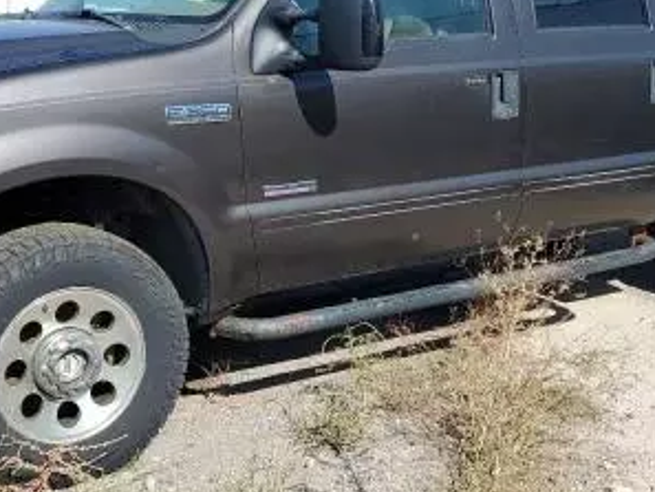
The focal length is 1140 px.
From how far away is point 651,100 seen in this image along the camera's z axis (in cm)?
501

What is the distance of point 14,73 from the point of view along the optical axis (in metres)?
3.43

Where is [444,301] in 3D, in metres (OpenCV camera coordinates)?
(0.46, 0.22, 4.48)

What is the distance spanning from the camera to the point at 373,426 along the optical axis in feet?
13.5

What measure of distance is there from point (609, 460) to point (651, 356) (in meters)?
1.24

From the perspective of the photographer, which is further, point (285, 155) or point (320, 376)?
point (320, 376)

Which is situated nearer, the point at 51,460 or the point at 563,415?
the point at 51,460

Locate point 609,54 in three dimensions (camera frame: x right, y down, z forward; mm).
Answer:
(1200, -817, 4854)

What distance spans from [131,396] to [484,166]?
1.69m

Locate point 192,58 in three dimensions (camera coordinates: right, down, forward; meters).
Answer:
(-0.44, -0.62, 3.73)

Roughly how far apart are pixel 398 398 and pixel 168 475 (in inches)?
37.7

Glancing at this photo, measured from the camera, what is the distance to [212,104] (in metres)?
3.75

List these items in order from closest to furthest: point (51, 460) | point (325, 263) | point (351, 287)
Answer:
point (51, 460)
point (325, 263)
point (351, 287)

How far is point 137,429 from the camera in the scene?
3705 millimetres

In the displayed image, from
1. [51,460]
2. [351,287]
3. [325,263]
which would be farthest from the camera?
[351,287]

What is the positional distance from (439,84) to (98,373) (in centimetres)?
168

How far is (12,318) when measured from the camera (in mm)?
3407

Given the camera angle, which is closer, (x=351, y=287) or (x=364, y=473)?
(x=364, y=473)

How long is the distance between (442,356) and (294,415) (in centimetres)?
79

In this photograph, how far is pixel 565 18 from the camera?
15.7 feet

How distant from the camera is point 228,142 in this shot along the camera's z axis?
3800 millimetres

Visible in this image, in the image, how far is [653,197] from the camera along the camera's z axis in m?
5.16

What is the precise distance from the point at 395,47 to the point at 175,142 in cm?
99
